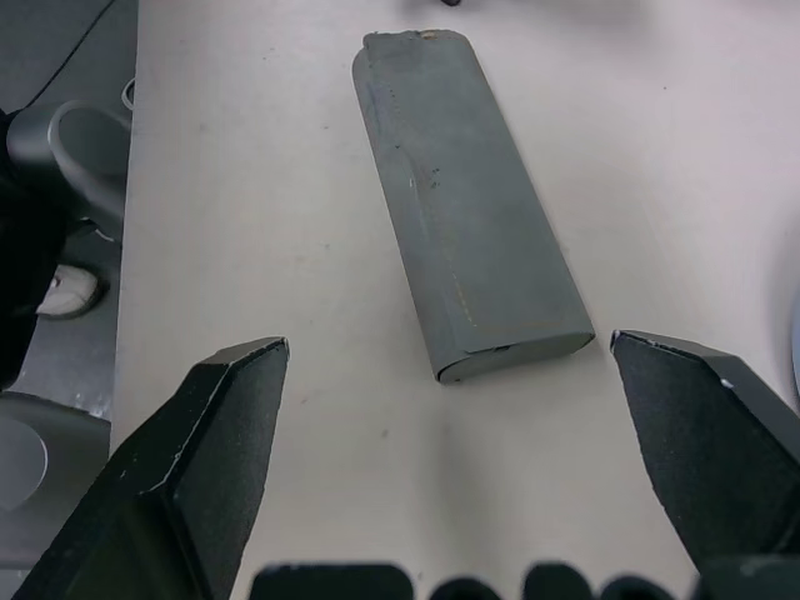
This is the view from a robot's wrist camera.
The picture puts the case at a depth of 17.1 cm.
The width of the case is 5.5 cm.
